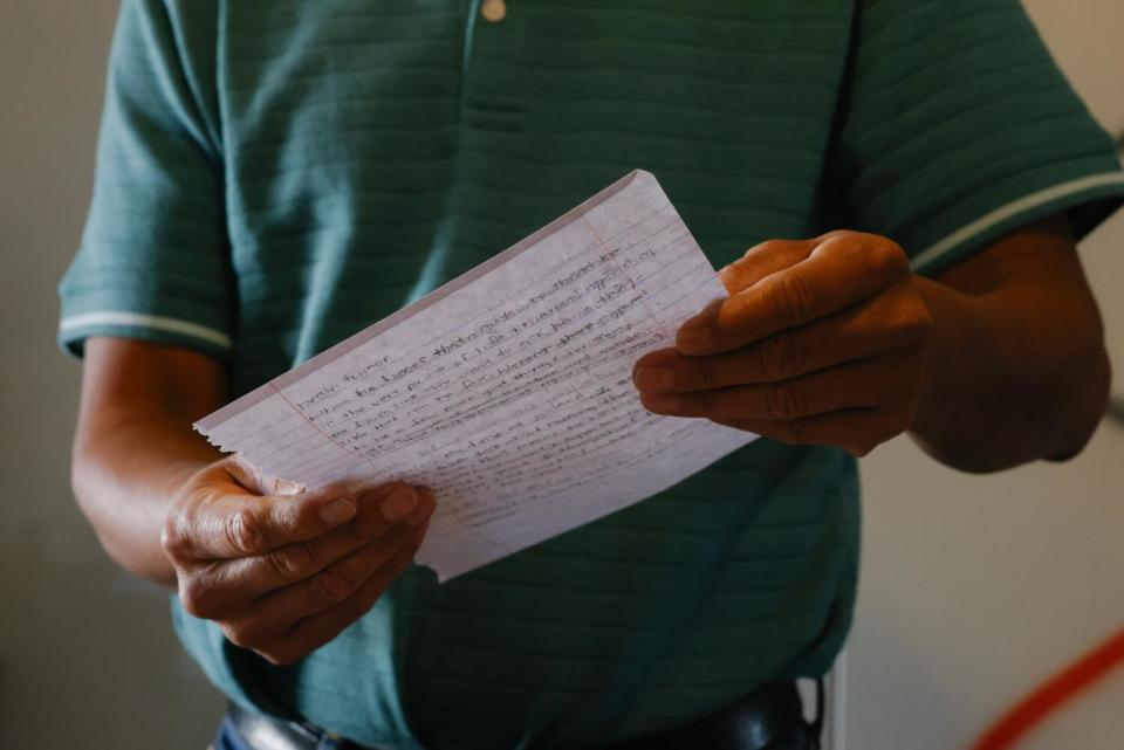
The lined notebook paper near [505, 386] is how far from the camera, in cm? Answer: 67.5
